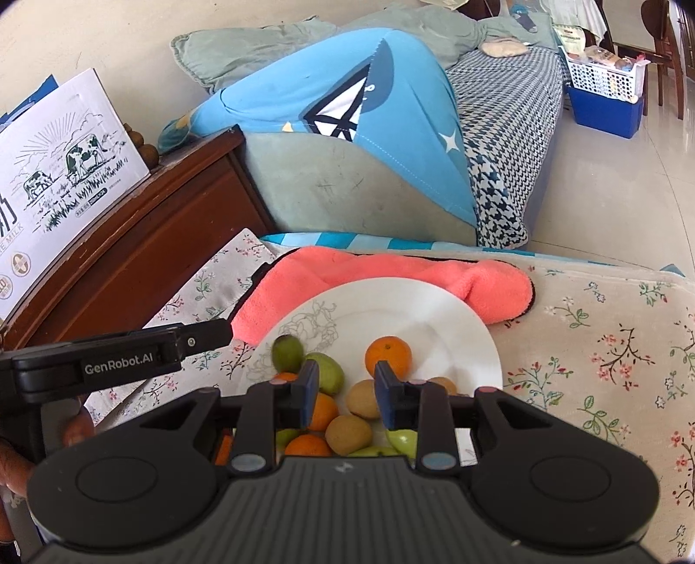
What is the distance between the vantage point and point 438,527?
3.9 centimetres

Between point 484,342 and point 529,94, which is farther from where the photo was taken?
point 529,94

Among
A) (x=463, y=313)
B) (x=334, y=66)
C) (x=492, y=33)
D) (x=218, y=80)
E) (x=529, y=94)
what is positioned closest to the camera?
(x=463, y=313)

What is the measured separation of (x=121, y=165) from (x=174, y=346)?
0.364 meters

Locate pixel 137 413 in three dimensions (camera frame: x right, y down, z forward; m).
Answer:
(-0.241, 0.143, 0.304)

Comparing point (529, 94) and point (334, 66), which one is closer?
point (334, 66)

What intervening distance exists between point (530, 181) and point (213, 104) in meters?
0.624

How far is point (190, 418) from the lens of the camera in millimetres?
70

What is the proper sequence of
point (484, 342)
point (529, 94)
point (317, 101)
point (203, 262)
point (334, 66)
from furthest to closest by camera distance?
point (529, 94), point (203, 262), point (317, 101), point (334, 66), point (484, 342)

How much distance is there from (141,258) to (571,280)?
1.554ft

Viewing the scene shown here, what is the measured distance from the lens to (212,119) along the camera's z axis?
1.390 feet

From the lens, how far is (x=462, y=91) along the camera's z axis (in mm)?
623

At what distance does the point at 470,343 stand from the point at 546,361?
63 millimetres

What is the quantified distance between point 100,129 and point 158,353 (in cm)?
38.7

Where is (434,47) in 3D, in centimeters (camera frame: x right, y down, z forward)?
(34.7, -91.8, 92.5)

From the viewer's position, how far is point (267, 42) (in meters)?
0.637

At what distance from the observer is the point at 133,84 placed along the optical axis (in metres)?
0.524

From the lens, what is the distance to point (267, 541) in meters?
0.037

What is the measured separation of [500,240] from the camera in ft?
1.466

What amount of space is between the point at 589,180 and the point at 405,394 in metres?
1.195

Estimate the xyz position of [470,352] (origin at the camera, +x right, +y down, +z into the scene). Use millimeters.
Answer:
(87, 42, 207)

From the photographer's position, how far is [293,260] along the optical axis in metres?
0.344
